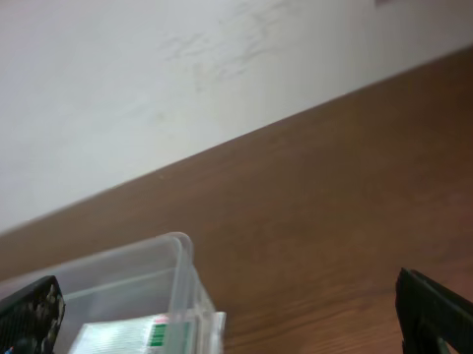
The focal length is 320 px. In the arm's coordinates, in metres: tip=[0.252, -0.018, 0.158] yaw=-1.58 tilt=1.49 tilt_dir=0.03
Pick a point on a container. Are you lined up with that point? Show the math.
Container: pixel (184, 270)
Spot straight below the gripper: below the image
Gap right in the image ≈ -0.053 m
Gap up in the image ≈ 0.093 m
Image right, in the arm's axes = (cos(yaw), sin(yaw)) = (cos(-1.58), sin(-1.58)) = (-0.009, -1.000)
Image up, in the arm's axes = (-sin(yaw), cos(yaw)) = (1.000, -0.009)
Move = gap right × image right + gap up × image up = -0.053 × (-0.009, -1.000) + 0.093 × (1.000, -0.009) = (0.093, 0.052) m
Target = tip + move = (0.252, -0.018) + (0.093, 0.052) = (0.345, 0.034) m
Distance to move = √(0.093² + 0.052²) = 0.107 m
Lined up (within 0.02 m)? 0.107 ≥ 0.02, so no
